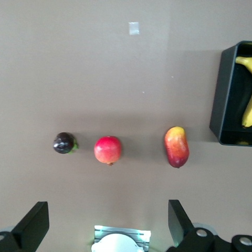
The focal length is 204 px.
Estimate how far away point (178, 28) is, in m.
0.52
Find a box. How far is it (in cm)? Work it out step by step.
Position in the image: (222, 100)
Endpoints: (249, 41), (249, 146)
Apparent size = 146 - 41 = 105 px
Physical size ≈ 24.3 cm
Depth = focal length · physical size / apparent size = 204 · 24.3 / 105 = 47.2 cm
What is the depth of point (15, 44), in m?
0.56
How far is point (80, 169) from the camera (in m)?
0.66
